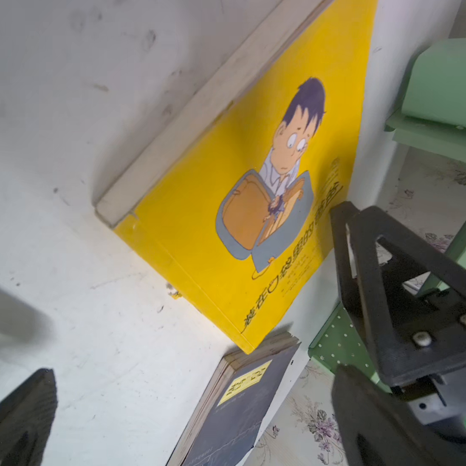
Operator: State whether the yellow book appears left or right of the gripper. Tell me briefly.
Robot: For alignment with the yellow book, the direction of travel is right.
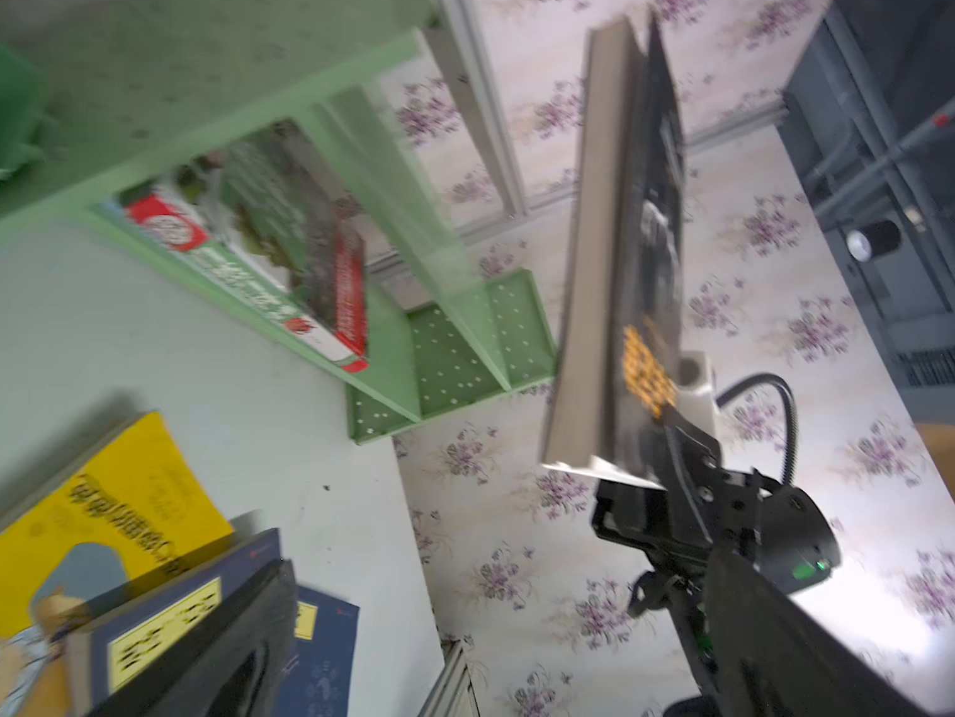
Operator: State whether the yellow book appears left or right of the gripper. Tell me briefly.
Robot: For alignment with the yellow book, the direction of travel is left.
